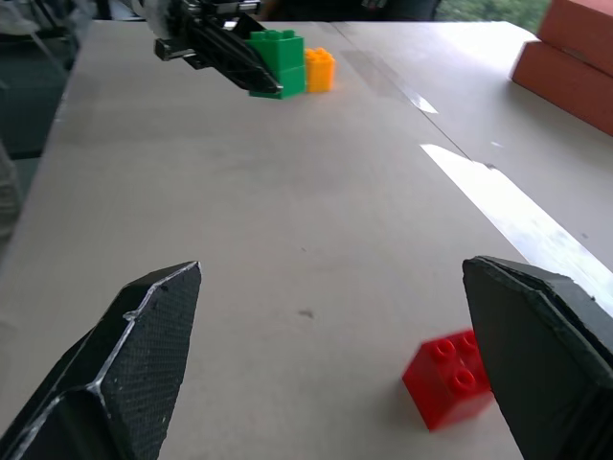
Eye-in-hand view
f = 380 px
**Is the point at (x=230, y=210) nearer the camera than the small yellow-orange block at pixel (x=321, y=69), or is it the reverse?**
The point at (x=230, y=210), I think.

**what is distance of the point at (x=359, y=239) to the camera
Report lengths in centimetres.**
The camera is 27.3 centimetres from the point at (x=359, y=239).

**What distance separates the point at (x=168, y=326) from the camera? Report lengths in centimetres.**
7.9 centimetres.

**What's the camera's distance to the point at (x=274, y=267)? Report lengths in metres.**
Depth: 0.250 metres.

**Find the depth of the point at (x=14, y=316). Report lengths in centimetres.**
Depth: 21.1 centimetres.

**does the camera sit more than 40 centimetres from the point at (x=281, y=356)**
No

